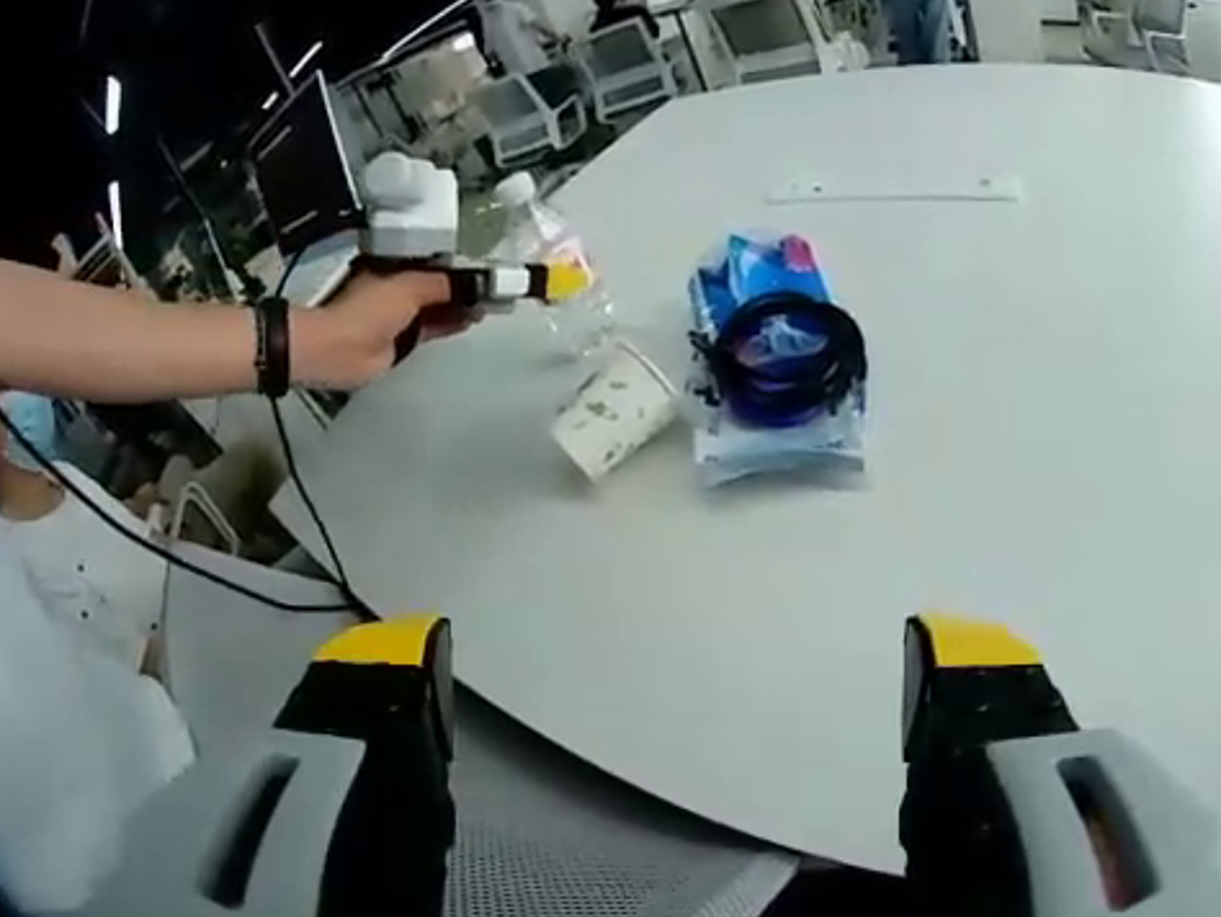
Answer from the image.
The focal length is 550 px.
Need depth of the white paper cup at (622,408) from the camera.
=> 354 mm.
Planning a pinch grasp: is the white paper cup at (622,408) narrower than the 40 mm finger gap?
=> No.
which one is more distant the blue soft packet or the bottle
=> The bottle.
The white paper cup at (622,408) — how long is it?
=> 81 mm.
